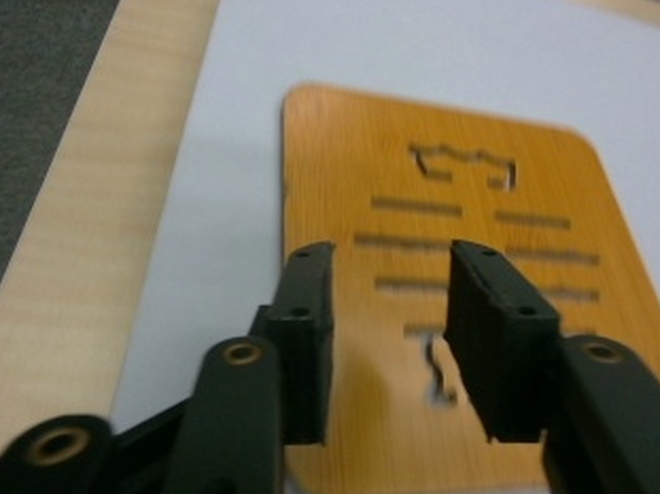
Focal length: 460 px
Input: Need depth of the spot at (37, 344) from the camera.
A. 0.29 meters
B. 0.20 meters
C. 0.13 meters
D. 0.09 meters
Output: C. 0.13 meters
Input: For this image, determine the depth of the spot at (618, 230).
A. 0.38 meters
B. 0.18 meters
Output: B. 0.18 meters
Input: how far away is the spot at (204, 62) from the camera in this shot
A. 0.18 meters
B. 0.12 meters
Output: A. 0.18 meters
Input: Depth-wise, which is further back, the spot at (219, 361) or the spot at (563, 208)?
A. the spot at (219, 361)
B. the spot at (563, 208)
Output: B. the spot at (563, 208)
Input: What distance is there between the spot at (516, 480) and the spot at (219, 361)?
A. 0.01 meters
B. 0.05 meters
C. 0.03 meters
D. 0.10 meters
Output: D. 0.10 meters
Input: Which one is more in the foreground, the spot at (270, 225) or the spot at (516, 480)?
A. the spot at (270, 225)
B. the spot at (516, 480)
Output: B. the spot at (516, 480)
